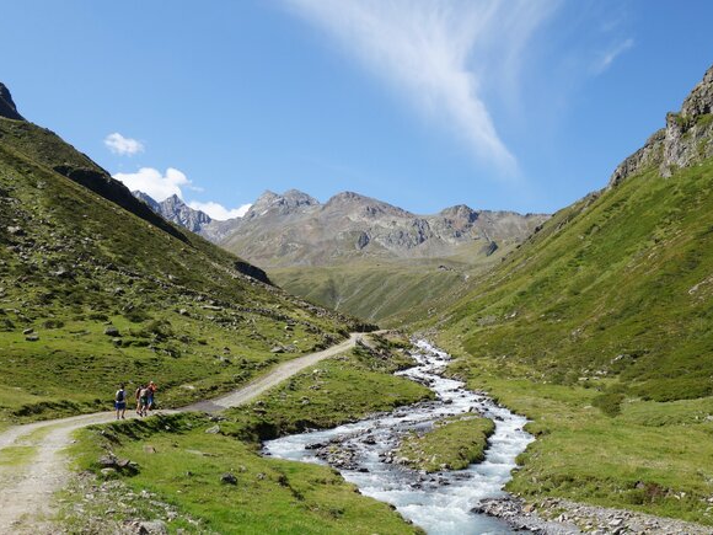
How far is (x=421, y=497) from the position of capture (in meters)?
39.7

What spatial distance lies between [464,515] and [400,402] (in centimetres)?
4378

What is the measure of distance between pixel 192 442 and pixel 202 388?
921 inches

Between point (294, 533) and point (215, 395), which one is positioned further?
point (215, 395)

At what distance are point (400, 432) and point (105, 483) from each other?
38083 mm

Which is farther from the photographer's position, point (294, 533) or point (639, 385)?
point (639, 385)

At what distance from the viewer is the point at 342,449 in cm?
5291

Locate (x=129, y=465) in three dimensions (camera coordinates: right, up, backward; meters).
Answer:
(-14.67, -12.81, -33.38)

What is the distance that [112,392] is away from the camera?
6139cm

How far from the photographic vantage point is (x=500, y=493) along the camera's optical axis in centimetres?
4010

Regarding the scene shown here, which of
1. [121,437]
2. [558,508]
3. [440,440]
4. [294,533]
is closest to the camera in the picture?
[294,533]

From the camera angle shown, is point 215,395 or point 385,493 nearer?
point 385,493

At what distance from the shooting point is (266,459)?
1782 inches

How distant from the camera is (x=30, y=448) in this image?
3588 cm

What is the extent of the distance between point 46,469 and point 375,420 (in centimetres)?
4464

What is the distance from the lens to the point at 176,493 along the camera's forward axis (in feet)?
96.1

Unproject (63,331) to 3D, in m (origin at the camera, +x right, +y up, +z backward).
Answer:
(-44.19, -9.66, -77.88)

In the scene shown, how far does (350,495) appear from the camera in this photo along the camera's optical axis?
3769cm

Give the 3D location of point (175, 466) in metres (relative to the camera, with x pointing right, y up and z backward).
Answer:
(-12.41, -13.64, -35.30)

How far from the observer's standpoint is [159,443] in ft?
145

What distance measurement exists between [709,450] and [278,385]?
53.0 meters

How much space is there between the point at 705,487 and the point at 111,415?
5085 centimetres

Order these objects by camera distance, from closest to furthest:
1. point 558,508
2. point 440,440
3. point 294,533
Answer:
point 294,533 → point 558,508 → point 440,440
